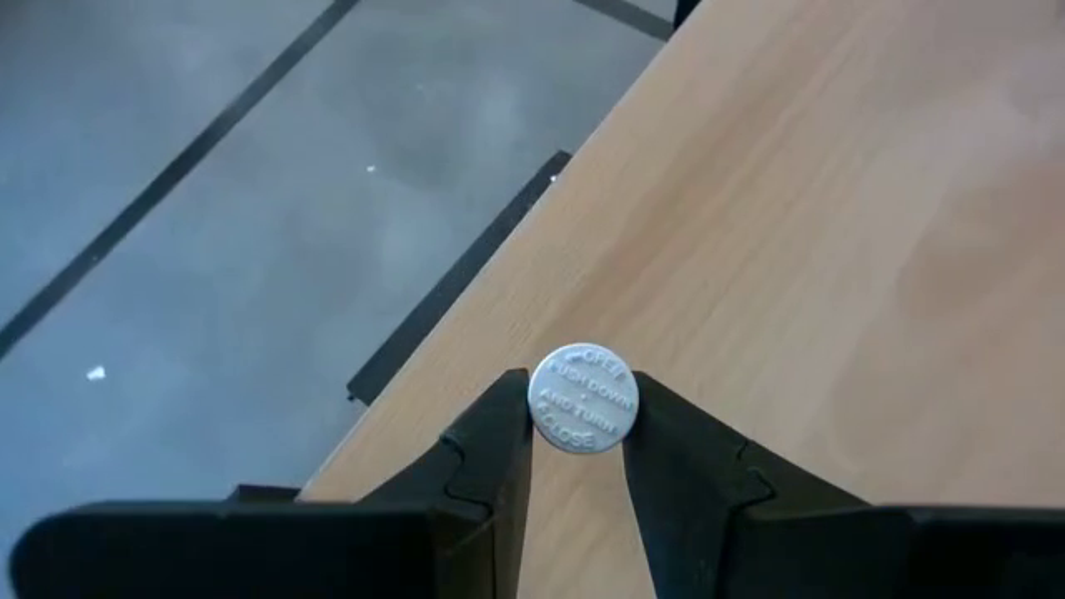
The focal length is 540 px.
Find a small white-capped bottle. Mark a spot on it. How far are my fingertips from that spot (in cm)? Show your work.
Where the fingertips would meet: at (585, 398), depth: about 11.0 cm
Small white-capped bottle: at (581, 400), depth: about 9.3 cm
Forward = object depth - fingertip depth = 9.3 - 11.0 = -1.7 cm
Right of the fingertips: about -0.2 cm
Down from the fingertips: about -0.2 cm
Total distance = sqrt(forward^2 + right^2 + down^2) = sqrt((-1.7)^2 + (-0.2)^2 + (-0.2)^2) = 1.7 cm
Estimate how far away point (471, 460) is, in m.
0.068
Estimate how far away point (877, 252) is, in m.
0.170
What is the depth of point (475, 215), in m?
1.341
